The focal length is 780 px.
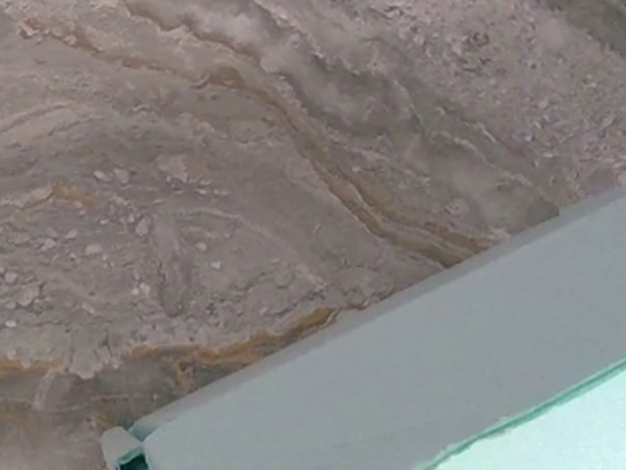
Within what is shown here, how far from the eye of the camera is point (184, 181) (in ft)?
0.756

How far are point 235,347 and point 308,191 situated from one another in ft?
0.174

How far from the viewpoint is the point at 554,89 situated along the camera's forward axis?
0.881ft

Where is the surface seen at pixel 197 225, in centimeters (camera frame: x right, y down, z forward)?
(-3.4, -0.3, 22.8)

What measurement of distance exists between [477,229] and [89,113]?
125 mm

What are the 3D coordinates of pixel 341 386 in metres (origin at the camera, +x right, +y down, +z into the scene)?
(0.003, 0.019, 0.097)

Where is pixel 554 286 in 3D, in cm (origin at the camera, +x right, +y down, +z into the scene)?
(3.3, 0.7, 11.2)

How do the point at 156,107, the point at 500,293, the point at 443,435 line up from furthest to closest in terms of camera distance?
the point at 156,107, the point at 500,293, the point at 443,435

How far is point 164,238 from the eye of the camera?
8.83 inches

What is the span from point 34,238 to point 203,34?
0.276 feet

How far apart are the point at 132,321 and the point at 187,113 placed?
67mm

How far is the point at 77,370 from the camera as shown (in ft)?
0.683

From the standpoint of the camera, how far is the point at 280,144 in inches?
9.48

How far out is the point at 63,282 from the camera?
0.214 meters

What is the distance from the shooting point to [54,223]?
8.57 inches

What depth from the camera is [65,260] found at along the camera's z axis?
0.216 metres

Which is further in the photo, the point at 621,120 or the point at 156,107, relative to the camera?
the point at 621,120

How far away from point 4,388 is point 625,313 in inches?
6.32

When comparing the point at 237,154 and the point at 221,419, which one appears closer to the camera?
the point at 221,419

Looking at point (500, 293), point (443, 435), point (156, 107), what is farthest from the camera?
point (156, 107)

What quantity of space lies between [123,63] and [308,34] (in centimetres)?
6.0

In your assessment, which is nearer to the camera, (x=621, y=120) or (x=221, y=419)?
(x=221, y=419)

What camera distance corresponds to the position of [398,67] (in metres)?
0.258
